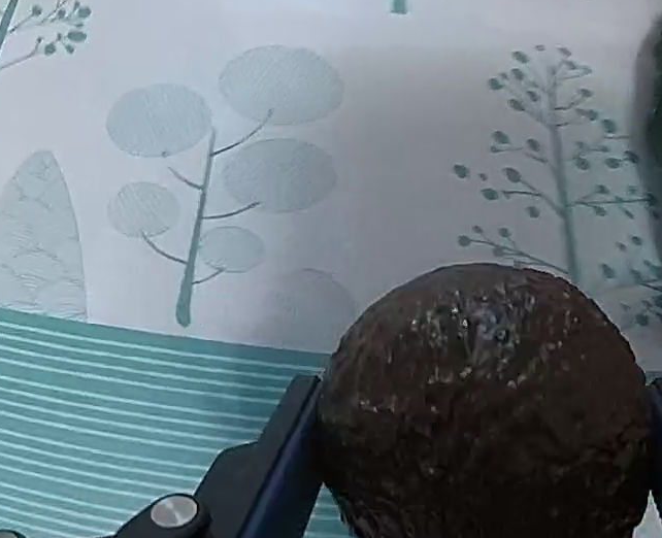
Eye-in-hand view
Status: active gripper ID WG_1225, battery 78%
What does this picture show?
It shows a dark brown, rough-skinned round object, which looks like an avocado, held between black gripper fingers above a surface printed with trees.
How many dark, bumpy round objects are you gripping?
You are gripping one dark, bumpy round object.
Is the dark avocado at (487, 445) or pixel (398, 233) the nearer one?
The dark avocado at (487, 445).
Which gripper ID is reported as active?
WG_1225
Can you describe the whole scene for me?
Your black gripper is holding a dark brown, bumpy round object that looks like an avocado at the lower right. Behind it is a pale surface printed with stylized green and grey trees, with a teal area of light stripes at the lower left.
